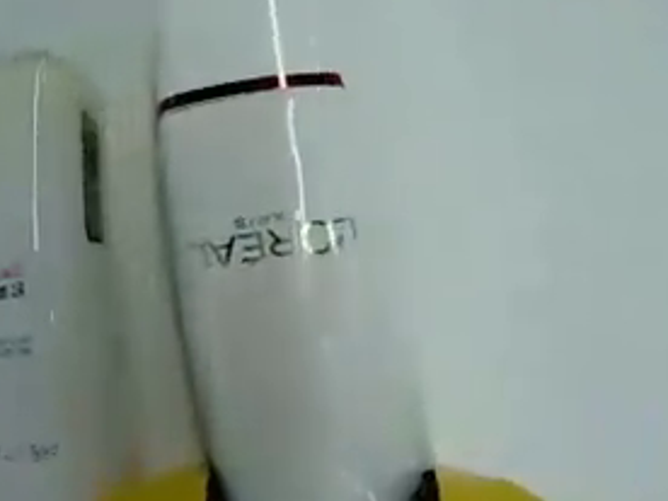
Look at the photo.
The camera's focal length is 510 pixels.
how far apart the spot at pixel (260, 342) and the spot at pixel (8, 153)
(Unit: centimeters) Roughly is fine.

8

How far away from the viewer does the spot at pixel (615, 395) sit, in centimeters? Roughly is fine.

13

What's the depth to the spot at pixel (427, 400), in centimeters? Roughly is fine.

13

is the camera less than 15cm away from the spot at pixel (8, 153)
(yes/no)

yes

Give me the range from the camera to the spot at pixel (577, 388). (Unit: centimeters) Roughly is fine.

13

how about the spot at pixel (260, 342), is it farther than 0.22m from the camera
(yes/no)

no

